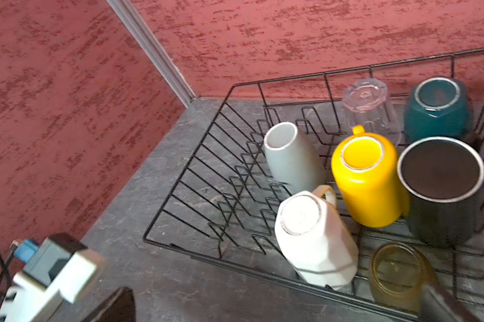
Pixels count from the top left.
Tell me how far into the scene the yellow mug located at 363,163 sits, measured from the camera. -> 13.6 in
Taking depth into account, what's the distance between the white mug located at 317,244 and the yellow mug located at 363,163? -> 4.1 in
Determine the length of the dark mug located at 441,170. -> 4.7 in
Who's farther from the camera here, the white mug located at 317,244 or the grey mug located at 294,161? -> the grey mug
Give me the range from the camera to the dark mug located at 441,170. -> 12.0 in
